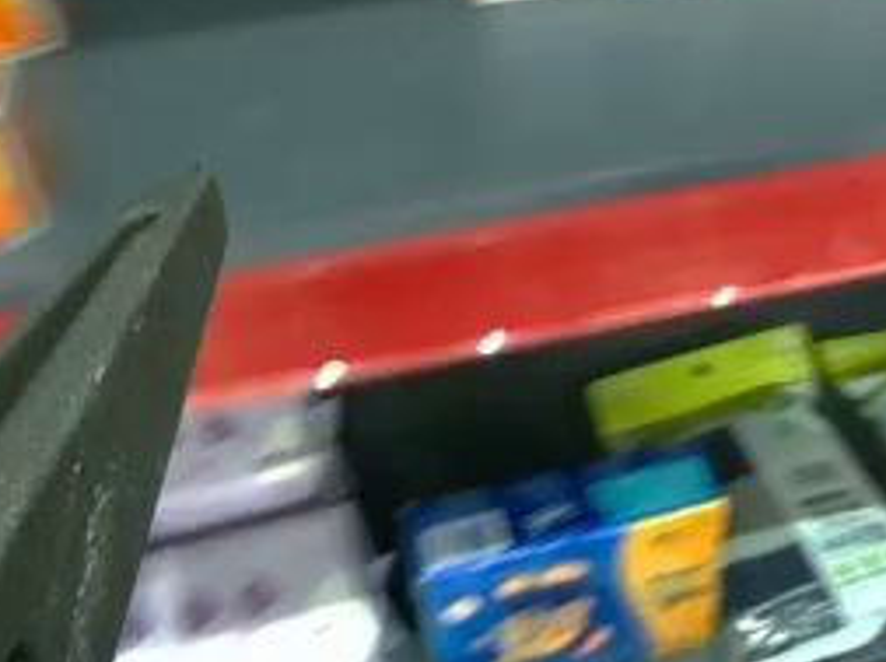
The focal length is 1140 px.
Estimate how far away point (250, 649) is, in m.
0.598
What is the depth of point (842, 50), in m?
0.405
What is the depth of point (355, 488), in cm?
79.0
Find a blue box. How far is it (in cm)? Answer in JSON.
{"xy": [562, 562], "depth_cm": 58.5}
